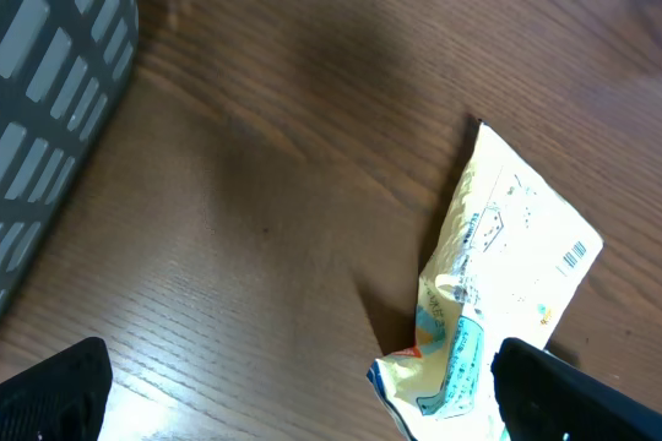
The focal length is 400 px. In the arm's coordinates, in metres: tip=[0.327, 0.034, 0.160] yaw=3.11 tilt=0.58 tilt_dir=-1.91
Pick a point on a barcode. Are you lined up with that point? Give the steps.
Barcode: at (574, 255)
Where the gripper would land: (245, 295)
Error right in the picture: about 0.214 m
Error up in the picture: about 0.028 m
Picture right, in the arm's axes = (cos(yaw), sin(yaw)) = (cos(3.11), sin(3.11)) = (-1.000, 0.032)
Picture up, in the arm's axes = (-sin(yaw), cos(yaw)) = (-0.032, -1.000)
Move = error right * picture right + error up * picture up = 0.214 * (-1.000, 0.032) + 0.028 * (-0.032, -1.000) = (-0.215, -0.021) m
New position = tip + move = (0.327, 0.034) + (-0.215, -0.021) = (0.112, 0.013) m
Distance to move = sqrt((-0.215)^2 + (-0.021)^2) = 0.216 m
Lined up (within 0.02 m)? 0.216 >= 0.02, so no
